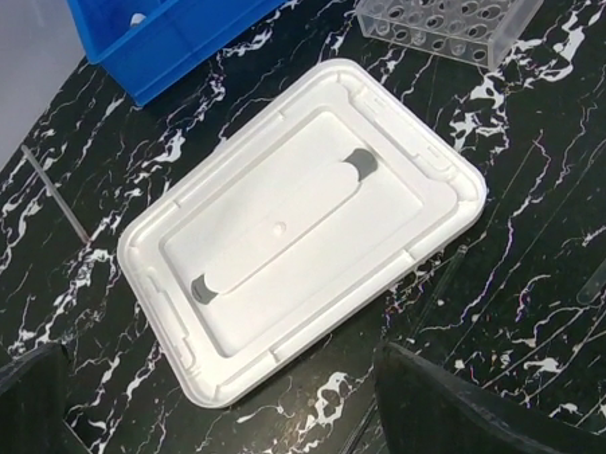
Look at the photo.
**Would the blue bin @ (x=198, y=6) have to move leftward in the picture to reach its centre?**
no

**Which border of the frame, left or right, lies furthest from the blue bin @ (x=198, y=6)?**
right

